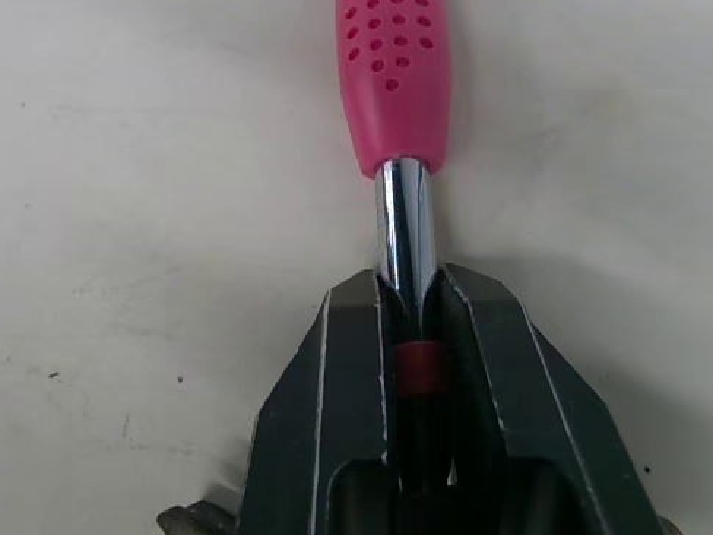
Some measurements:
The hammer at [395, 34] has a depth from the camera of 10.3 cm.
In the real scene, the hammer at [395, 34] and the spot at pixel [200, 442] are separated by 7.8 cm, point to point.
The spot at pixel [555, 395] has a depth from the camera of 6.4 cm.
